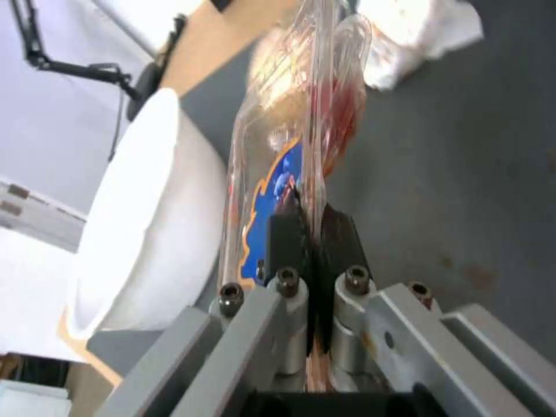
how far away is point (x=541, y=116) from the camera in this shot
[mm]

164 mm

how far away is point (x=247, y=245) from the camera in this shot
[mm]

159 mm

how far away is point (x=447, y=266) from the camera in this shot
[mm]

172 mm

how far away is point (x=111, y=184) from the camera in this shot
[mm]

407 mm

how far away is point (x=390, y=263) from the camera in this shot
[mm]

196 mm

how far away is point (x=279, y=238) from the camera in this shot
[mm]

113 mm

